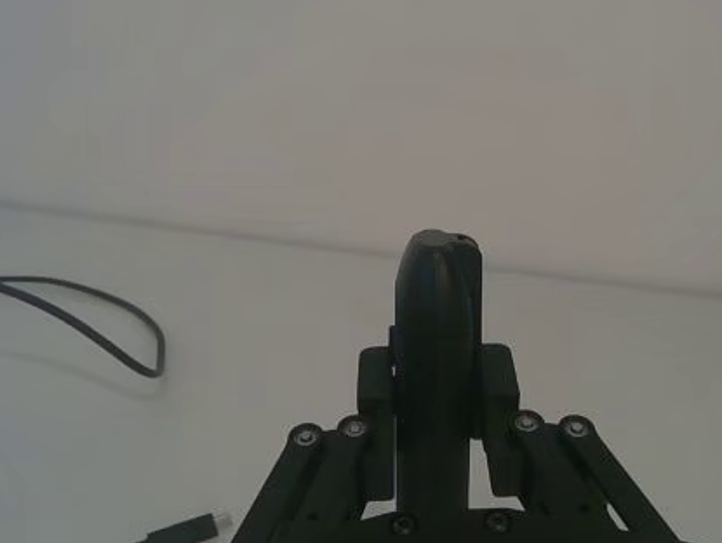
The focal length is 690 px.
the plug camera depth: 30 cm
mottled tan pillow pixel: no mottled tan pillow visible
